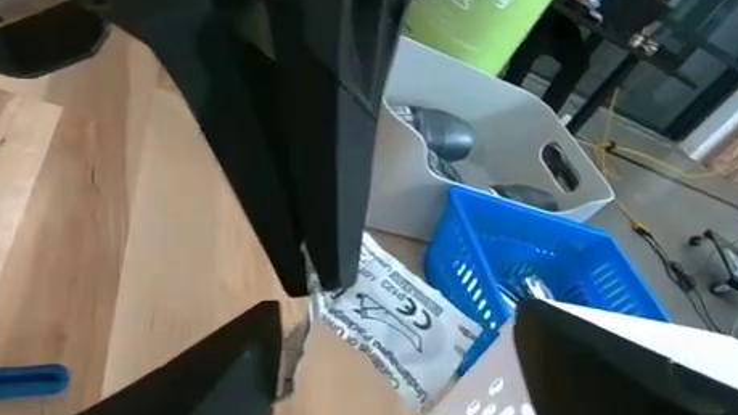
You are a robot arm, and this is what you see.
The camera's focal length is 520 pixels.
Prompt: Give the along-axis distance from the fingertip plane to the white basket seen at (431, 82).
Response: The approach-axis offset between the TCP and the white basket seen at (431, 82) is 33.7 centimeters.

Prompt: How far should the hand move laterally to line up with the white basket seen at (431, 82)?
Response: The left/right displacement of the white basket seen at (431, 82) relative to the tool tip is 4.9 centimeters right.

